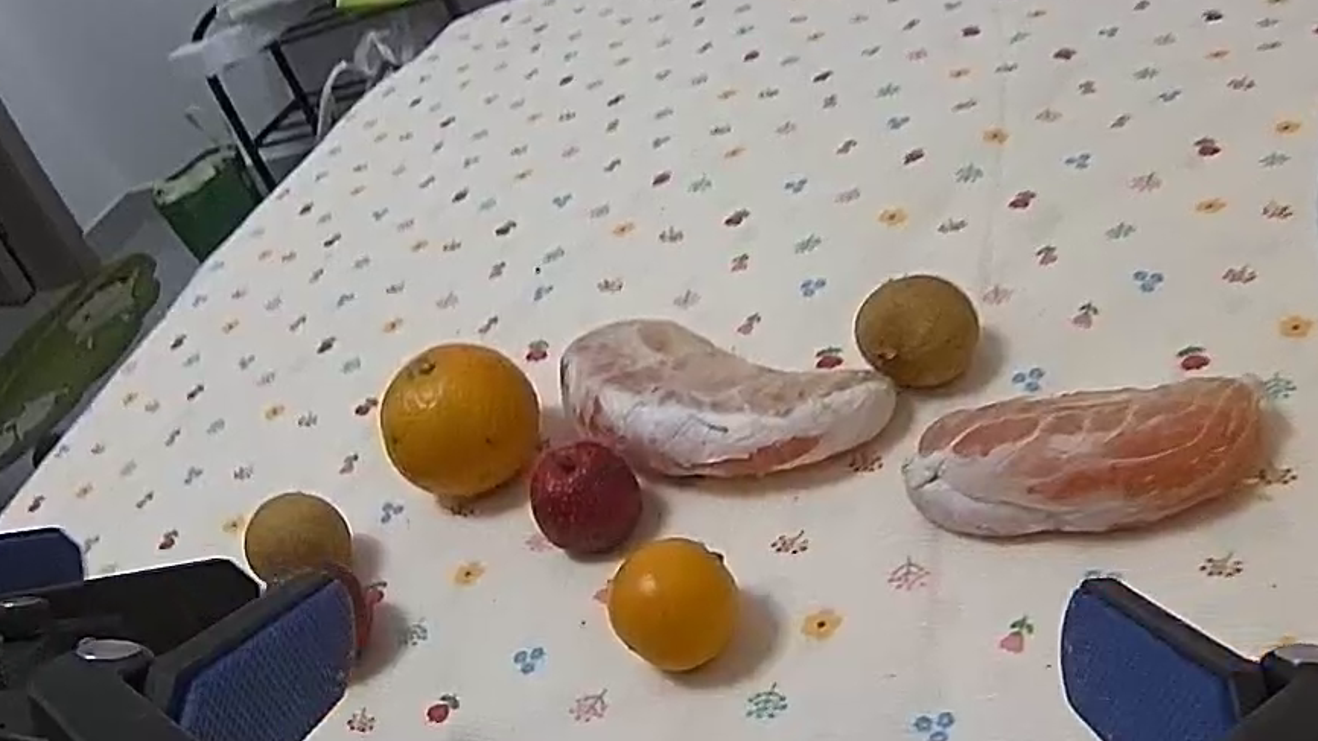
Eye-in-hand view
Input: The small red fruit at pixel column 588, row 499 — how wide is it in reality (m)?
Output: 0.024
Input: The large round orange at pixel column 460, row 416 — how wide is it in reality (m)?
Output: 0.039
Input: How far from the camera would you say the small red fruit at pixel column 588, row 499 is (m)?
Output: 0.242
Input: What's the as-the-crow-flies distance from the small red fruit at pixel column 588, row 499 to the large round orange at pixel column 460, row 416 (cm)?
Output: 4.1
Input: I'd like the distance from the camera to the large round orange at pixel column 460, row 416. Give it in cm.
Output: 26.2
